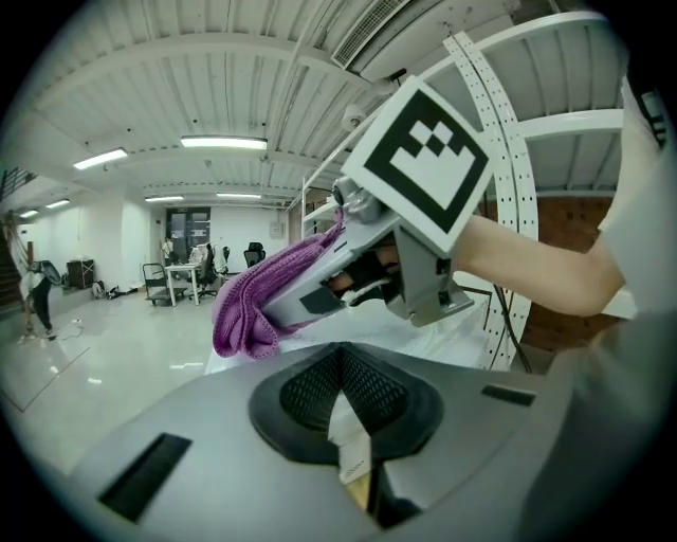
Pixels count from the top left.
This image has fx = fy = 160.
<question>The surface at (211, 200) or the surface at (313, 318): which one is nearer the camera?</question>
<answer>the surface at (313, 318)</answer>
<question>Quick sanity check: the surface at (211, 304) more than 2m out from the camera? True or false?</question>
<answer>true</answer>
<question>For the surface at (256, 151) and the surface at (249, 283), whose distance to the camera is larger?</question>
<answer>the surface at (256, 151)</answer>
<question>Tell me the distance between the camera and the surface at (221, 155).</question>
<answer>~2.0m</answer>
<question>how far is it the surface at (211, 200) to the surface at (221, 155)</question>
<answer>~3.0m</answer>
